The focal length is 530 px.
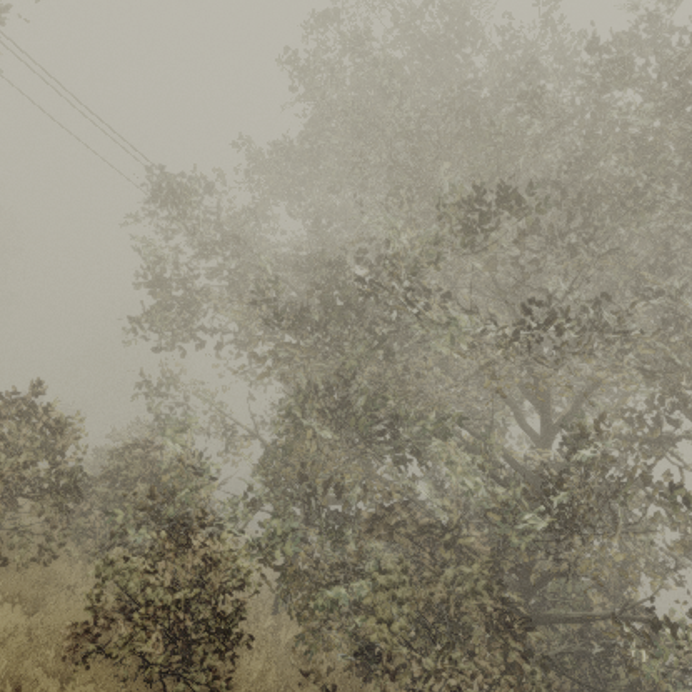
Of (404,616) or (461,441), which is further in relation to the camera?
(461,441)

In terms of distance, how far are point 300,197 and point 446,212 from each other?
1034 cm

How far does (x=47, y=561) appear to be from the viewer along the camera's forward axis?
30.0ft

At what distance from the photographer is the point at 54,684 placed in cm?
595

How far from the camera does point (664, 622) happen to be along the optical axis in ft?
25.3

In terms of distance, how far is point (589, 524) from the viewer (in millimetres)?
7226

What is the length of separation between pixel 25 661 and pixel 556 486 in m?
6.68

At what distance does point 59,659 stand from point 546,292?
8.19 m

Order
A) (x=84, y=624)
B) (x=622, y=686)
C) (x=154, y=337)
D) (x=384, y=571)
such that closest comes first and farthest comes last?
(x=84, y=624)
(x=384, y=571)
(x=622, y=686)
(x=154, y=337)

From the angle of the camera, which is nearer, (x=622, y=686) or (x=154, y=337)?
(x=622, y=686)

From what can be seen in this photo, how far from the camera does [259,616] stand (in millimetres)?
11478

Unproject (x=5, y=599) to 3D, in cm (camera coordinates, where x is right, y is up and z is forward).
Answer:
(-489, -357, 760)

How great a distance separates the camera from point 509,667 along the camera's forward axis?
901 centimetres

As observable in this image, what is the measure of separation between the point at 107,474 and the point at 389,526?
6229 millimetres

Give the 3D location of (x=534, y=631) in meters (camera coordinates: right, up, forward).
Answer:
(2.46, -3.74, 7.89)

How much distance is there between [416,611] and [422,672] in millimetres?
1024

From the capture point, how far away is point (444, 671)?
8009 millimetres

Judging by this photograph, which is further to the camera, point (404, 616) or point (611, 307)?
point (611, 307)

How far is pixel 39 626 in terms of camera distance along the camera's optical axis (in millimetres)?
7216

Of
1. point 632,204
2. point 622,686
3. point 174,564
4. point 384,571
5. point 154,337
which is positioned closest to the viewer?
point 174,564

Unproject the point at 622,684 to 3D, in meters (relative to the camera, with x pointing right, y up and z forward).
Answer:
(4.56, -5.59, 10.17)

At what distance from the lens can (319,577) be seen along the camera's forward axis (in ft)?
29.7

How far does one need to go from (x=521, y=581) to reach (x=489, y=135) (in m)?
7.61
